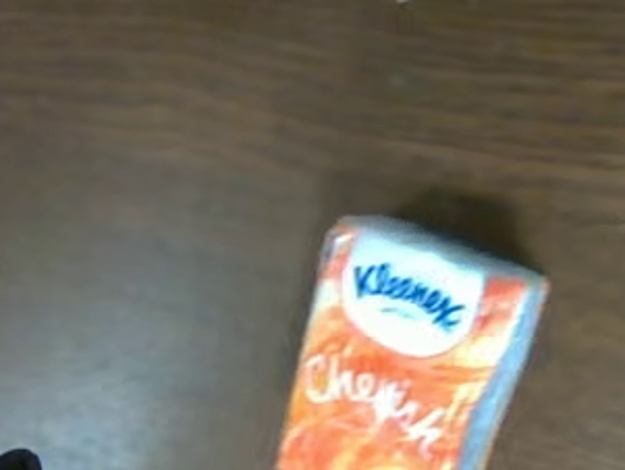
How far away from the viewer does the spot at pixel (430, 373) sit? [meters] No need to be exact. 0.16 meters
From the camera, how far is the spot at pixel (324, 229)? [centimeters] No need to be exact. 20 centimeters
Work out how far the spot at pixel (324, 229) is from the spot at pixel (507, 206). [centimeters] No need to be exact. 6 centimeters
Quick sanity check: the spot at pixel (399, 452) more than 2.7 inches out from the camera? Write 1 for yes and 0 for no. 1
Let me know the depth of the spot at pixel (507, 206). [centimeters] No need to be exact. 18 centimeters
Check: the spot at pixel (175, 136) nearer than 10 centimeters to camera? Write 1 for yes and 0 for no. 0
